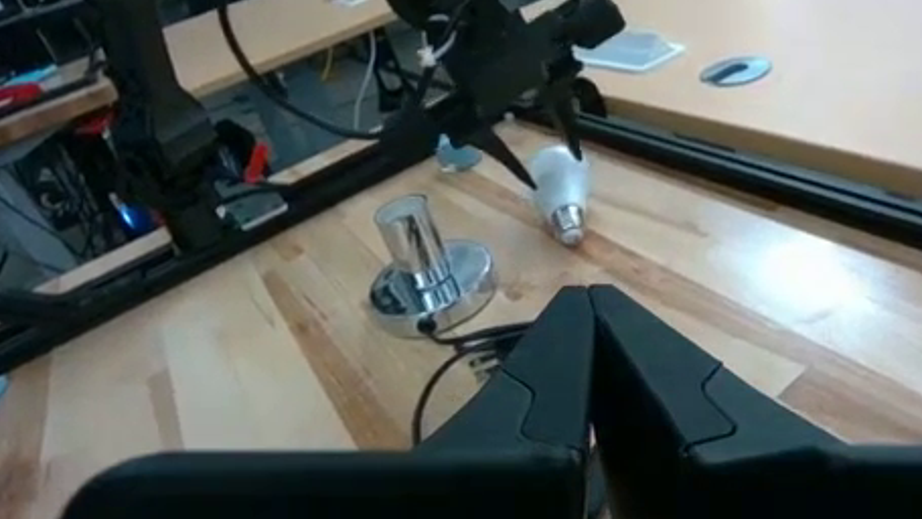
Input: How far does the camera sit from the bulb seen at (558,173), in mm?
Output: Around 541mm.
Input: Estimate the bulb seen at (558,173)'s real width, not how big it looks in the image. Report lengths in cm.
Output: Around 4.3cm.
